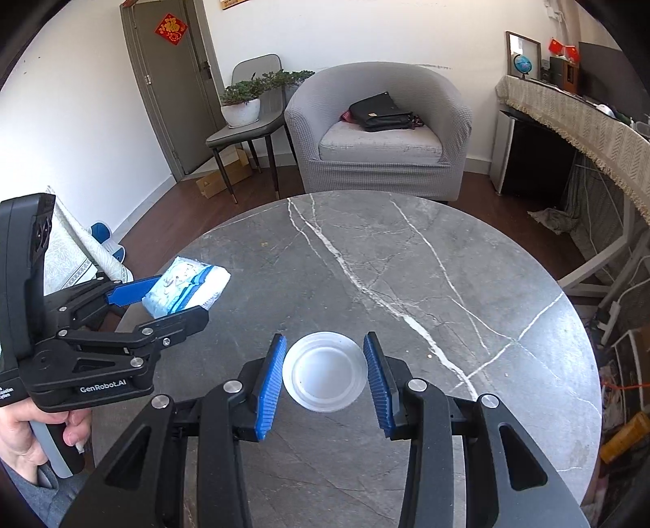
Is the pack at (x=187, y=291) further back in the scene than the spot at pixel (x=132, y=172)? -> No.
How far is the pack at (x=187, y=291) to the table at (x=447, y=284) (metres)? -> Around 0.202 m, point to point.
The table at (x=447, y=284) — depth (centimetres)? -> Somewhere near 19.3 cm.
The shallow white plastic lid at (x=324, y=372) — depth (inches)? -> Somewhere near 4.8 in.
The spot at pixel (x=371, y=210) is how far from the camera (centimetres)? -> Its depth is about 27.3 cm.
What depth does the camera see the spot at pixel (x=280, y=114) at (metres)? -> About 1.131 m from the camera.
